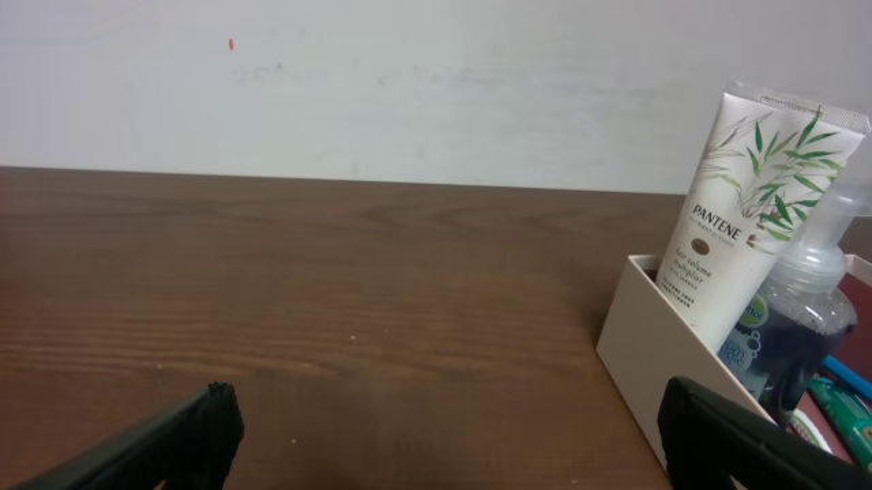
**In the camera on the hand, the tube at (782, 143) is how much up or down from the gripper center line?**
2 cm up

**Please estimate how far the bottle at (797, 320) lies ahead of the gripper tips along its pointing axis.**
14 cm

**In gripper-forward terms, how far away is the tube from the tips?**
15 cm

